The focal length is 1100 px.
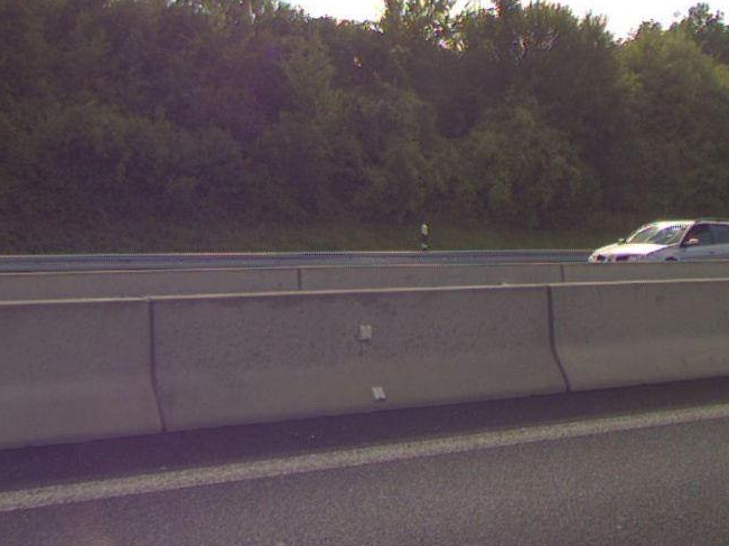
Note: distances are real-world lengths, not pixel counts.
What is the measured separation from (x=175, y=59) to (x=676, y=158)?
21.6m

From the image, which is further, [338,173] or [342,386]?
[338,173]

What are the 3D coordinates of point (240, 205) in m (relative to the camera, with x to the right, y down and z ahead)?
(-3.60, -1.85, 31.37)

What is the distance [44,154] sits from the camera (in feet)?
91.7

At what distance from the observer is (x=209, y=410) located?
7004 millimetres

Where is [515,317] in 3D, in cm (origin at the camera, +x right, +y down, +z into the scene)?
(114, 32, 882)

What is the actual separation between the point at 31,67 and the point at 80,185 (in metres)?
4.82

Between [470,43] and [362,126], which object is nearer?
[362,126]

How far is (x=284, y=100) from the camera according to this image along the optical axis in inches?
1412

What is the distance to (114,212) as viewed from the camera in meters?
28.8

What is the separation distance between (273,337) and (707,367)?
4.36 metres

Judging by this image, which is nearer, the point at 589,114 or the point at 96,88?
the point at 96,88

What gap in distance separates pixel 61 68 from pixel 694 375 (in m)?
25.4

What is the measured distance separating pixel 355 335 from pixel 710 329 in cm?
386

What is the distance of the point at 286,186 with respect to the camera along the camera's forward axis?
32.6 m

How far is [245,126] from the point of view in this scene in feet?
109

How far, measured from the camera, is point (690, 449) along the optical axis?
282 inches

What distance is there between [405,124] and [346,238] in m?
6.22

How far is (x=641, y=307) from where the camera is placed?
972 centimetres

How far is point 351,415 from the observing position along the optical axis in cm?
742

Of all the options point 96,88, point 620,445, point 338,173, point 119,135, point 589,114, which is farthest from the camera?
point 589,114

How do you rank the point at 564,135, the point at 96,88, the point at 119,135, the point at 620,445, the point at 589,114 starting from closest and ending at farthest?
1. the point at 620,445
2. the point at 119,135
3. the point at 96,88
4. the point at 564,135
5. the point at 589,114

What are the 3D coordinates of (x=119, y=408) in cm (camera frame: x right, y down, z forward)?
(-149, 80, 663)
